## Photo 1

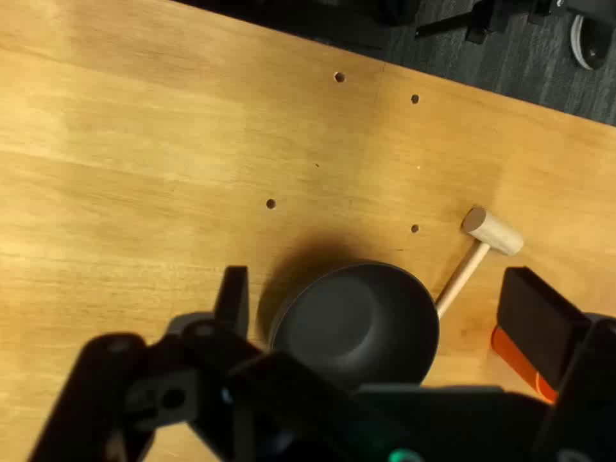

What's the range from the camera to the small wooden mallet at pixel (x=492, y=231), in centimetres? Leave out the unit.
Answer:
50.0
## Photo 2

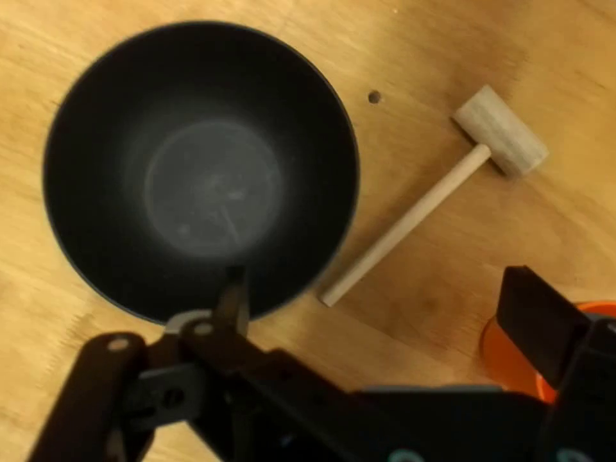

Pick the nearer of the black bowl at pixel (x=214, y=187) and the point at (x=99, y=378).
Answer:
point at (x=99, y=378)
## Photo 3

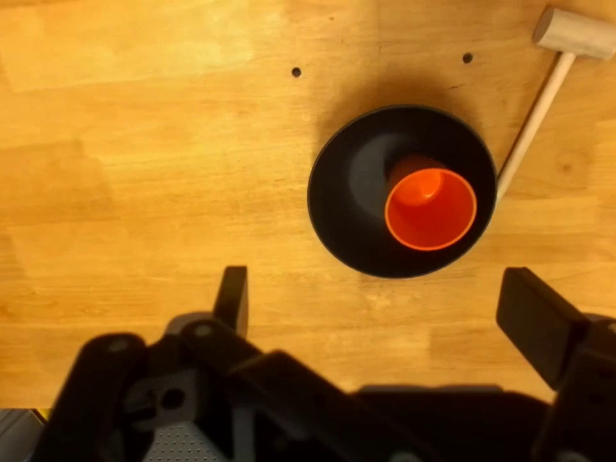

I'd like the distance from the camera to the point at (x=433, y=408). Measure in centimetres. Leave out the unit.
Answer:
9.1
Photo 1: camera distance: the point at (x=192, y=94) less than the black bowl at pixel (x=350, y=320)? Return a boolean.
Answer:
True
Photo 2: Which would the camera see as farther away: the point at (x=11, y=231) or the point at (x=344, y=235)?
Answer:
point at (x=11, y=231)
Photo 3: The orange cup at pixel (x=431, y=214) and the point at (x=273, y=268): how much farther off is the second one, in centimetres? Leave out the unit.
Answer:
7.6
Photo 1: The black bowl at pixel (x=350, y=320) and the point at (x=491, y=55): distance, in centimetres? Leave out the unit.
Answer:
120.5
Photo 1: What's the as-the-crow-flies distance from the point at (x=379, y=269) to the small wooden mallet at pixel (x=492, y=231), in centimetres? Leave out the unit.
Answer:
14.0
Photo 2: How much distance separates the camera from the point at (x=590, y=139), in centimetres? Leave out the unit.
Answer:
35.2
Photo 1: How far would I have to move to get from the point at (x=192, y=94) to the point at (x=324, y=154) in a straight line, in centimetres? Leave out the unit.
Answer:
13.3
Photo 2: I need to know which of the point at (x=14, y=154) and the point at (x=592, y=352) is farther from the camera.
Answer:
point at (x=14, y=154)
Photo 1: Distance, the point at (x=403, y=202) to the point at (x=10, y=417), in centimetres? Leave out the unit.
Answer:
42.9
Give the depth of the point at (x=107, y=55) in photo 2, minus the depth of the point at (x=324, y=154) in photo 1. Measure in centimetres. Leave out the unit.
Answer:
-19.8
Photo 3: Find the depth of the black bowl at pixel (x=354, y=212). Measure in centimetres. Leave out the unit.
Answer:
51.0
